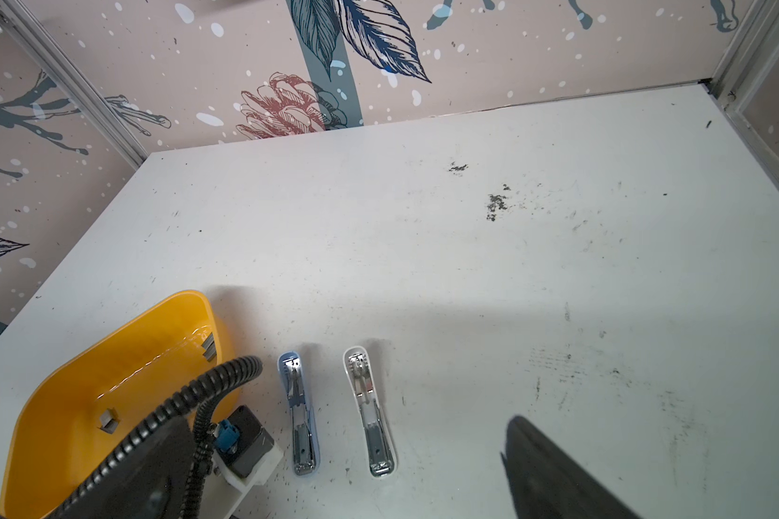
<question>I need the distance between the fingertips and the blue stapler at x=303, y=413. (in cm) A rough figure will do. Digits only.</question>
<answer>26</answer>
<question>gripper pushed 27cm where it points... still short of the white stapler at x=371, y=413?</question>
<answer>No.</answer>
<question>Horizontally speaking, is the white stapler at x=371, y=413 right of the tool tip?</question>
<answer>Yes.</answer>
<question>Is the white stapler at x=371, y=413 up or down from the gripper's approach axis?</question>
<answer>down</answer>
